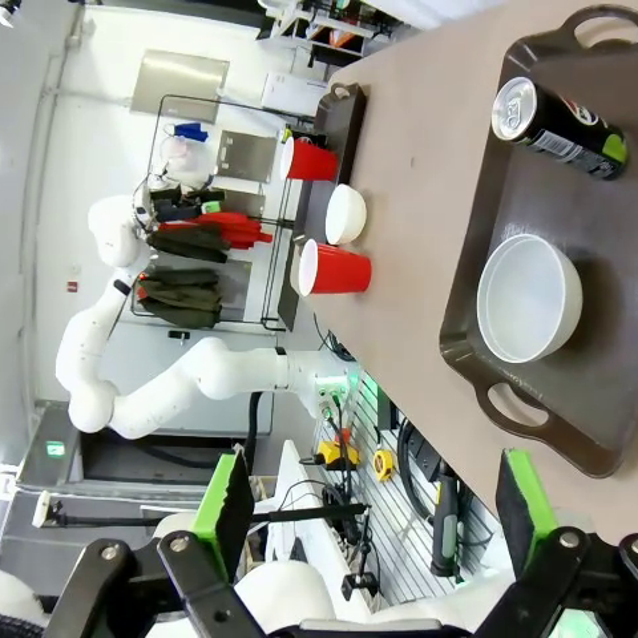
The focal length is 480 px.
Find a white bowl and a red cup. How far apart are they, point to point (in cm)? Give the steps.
White bowl: at (529, 286), depth ≈ 44.4 cm
Red cup: at (328, 271), depth ≈ 78.9 cm
Difference across the image ≈ 22.2 cm
Depth difference = 78.9 - 44.4 = 34.5 cm
Total distance = √(difference across the image² + depth difference²) = √(22.2² + 34.5²) = 41.0 cm
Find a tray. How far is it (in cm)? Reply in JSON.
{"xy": [630, 233], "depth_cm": 35.4}
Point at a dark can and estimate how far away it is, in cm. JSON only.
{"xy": [536, 118], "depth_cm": 30.7}
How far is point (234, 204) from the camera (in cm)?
446.7
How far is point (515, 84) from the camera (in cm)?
32.2
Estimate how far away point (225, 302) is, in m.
4.67
